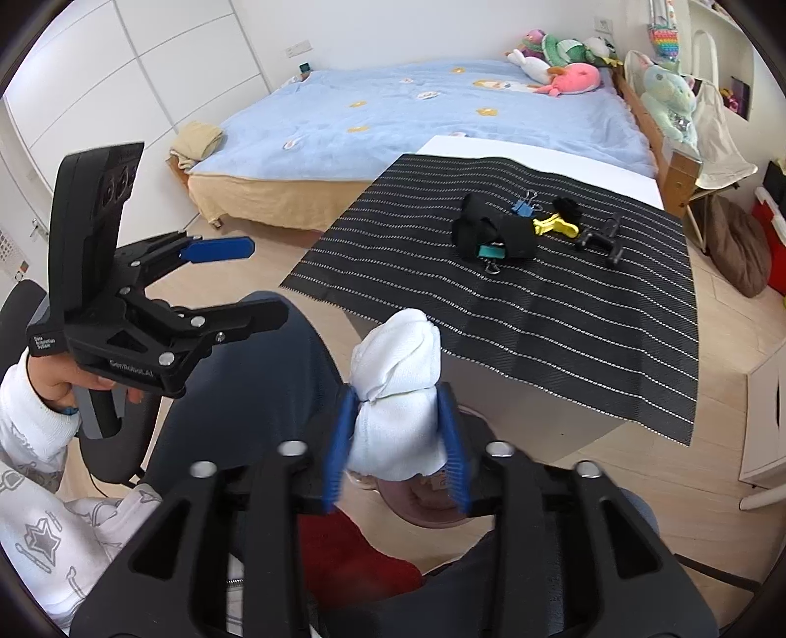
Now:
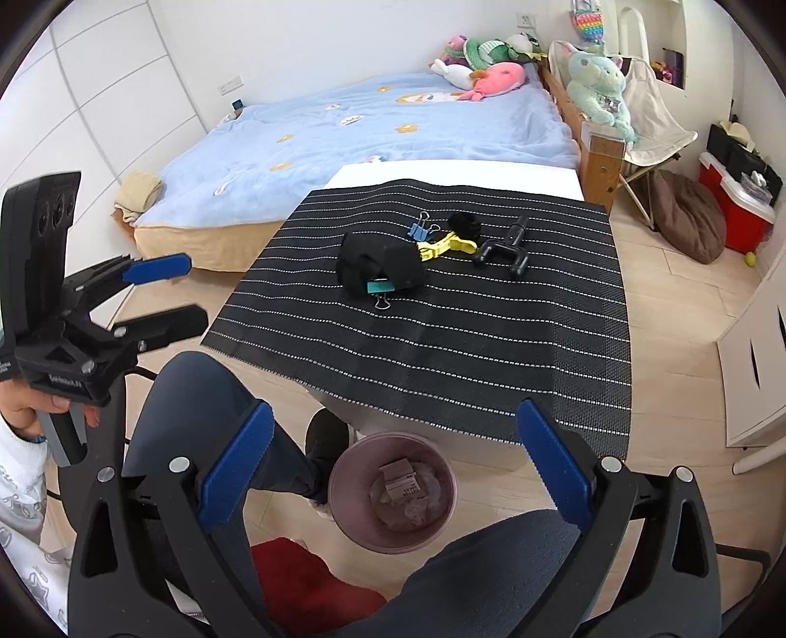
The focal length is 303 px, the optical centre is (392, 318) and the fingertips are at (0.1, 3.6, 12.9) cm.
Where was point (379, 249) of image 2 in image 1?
[497, 215]
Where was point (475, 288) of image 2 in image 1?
[577, 269]
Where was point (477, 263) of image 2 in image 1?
[578, 247]
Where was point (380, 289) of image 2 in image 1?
[491, 254]
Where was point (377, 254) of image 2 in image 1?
[495, 220]
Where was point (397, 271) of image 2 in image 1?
[511, 239]
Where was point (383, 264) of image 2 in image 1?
[500, 231]
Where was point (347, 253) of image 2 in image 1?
[470, 213]
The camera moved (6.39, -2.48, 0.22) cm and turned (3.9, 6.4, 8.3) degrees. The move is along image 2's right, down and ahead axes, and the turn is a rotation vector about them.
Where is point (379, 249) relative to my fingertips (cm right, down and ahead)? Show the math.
In image 1: (497, 215)
Lens distortion: too large to triangulate
Depth ≈ 25.7 cm
Right of the camera = (x − centre x) × depth ÷ focal length = (379 − 392) × 25.7 ÷ 303 = -1.1 cm
Down from the camera = (y − centre y) × depth ÷ focal length = (249 − 318) × 25.7 ÷ 303 = -5.9 cm
Offset = (right, down, depth) − fingertips = (-1.1, -5.9, 25.7) − (0.1, 3.6, 12.9) = (-1.2, -9.5, 12.8) cm
Between the fingers? no
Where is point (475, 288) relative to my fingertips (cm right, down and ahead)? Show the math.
In image 1: (577, 269)
Lens distortion: too large to triangulate
Depth ≈ 26.4 cm
Right of the camera ≈ 7.4 cm
Down from the camera ≈ -2.6 cm
Offset = (right, down, depth) − fingertips = (7.4, -2.6, 26.4) − (0.1, 3.6, 12.9) = (7.3, -6.2, 13.5) cm
Between the fingers? no
